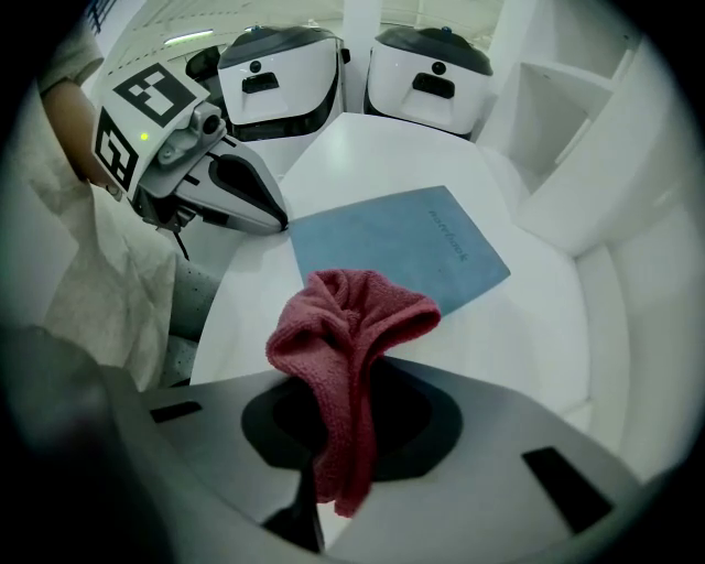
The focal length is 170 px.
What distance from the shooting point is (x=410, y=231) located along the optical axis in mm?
171

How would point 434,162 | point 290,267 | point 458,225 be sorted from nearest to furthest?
point 290,267 < point 458,225 < point 434,162

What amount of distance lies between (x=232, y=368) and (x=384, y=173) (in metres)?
0.295

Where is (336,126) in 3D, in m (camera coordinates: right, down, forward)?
(-0.036, -0.332, 0.288)

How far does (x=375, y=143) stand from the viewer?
0.842ft

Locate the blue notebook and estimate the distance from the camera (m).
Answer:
(408, 242), 0.165 m

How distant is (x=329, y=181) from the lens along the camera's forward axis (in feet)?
0.675

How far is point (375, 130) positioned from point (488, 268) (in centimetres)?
34.4

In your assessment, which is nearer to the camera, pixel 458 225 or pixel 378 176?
pixel 458 225

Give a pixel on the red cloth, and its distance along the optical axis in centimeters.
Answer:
[346,321], 11.2 centimeters

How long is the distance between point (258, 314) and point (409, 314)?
0.127 m

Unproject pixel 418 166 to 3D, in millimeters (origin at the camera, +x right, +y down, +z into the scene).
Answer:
(106, -182, 233)

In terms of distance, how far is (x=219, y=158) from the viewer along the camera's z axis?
0.364ft

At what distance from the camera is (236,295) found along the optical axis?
0.467ft

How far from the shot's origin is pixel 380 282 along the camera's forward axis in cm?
12.2

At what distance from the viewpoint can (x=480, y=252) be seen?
16.6cm

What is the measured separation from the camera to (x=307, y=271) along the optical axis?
5.94 inches

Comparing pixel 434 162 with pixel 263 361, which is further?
pixel 434 162

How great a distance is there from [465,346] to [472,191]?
24.2 cm
